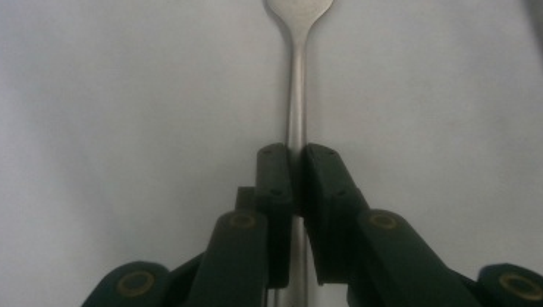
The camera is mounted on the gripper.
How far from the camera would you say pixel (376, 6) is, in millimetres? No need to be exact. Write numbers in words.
One hundred six millimetres.
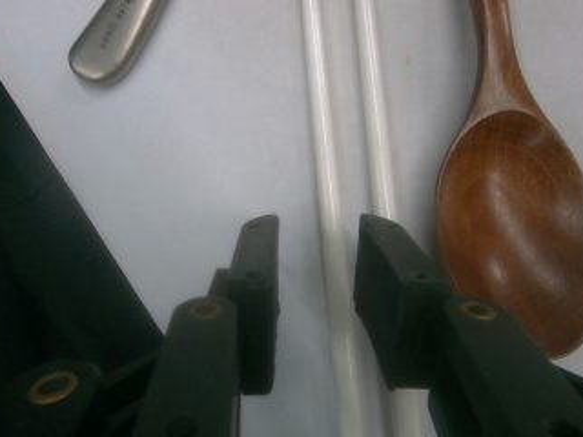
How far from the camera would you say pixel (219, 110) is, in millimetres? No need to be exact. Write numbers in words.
One hundred twenty-seven millimetres.
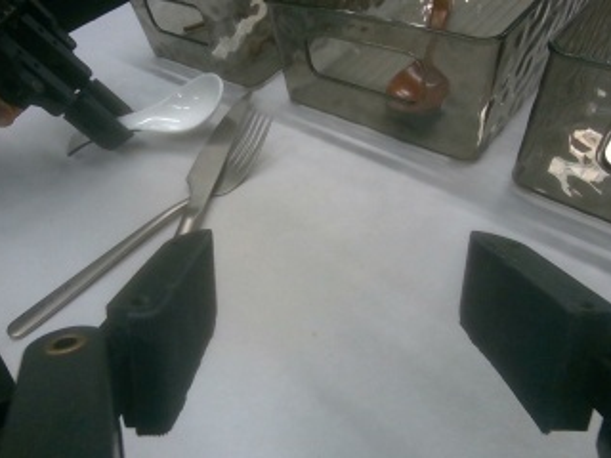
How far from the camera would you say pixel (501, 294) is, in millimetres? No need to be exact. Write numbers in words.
Eighty-six millimetres.
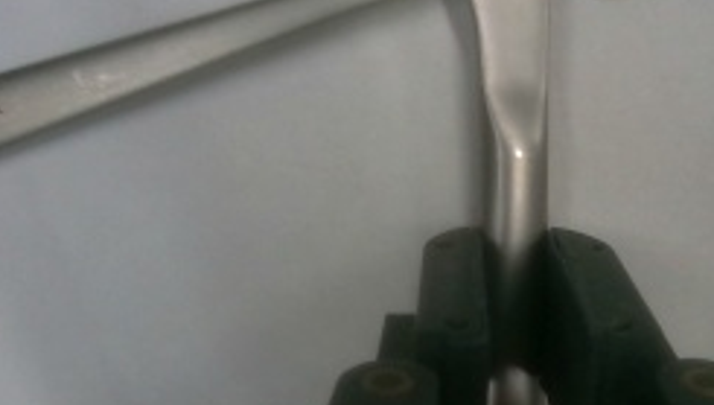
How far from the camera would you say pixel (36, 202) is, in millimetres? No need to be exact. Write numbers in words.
One hundred twenty-one millimetres.
